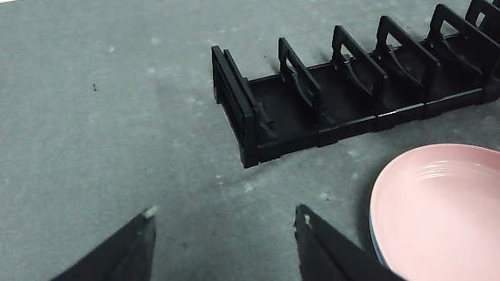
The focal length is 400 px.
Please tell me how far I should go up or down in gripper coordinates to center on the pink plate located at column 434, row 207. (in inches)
5.2in down
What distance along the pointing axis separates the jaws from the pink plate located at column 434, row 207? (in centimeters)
21.7cm
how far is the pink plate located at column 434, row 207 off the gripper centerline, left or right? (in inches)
7.6in right
